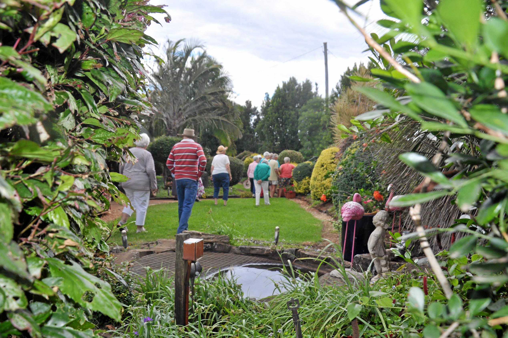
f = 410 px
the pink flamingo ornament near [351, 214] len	84 cm
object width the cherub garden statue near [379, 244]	19 cm
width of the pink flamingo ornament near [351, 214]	27 cm
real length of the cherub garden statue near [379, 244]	75 cm
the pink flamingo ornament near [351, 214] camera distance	495 cm
